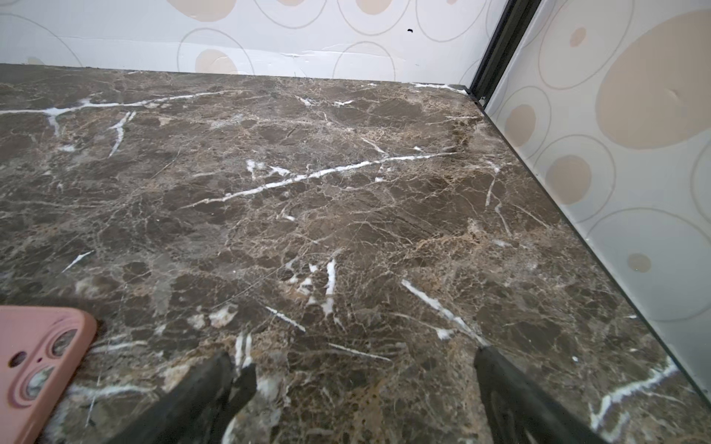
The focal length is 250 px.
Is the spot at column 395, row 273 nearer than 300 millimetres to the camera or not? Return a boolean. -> True
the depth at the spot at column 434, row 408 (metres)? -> Depth: 0.142 metres.
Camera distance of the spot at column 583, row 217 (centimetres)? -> Roughly 29.7 centimetres from the viewpoint.
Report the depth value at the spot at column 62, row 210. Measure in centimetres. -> Its depth is about 18.9 centimetres.
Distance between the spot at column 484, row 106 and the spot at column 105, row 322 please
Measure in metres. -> Around 0.535 metres.
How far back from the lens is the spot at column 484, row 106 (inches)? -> Around 17.2 inches.
